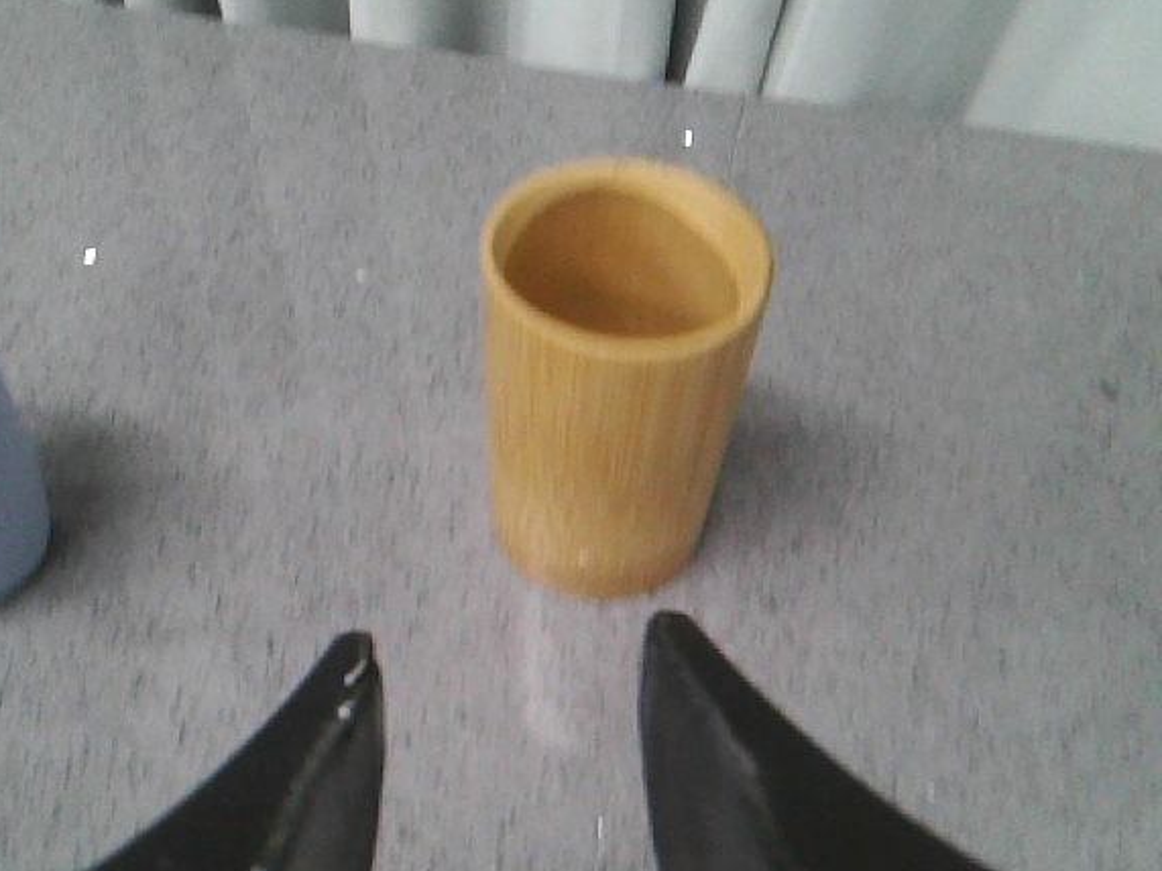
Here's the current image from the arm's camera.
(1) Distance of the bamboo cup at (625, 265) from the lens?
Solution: 30.7cm
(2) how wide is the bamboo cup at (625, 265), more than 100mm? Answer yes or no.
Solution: No
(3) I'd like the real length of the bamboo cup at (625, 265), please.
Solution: 14.0cm
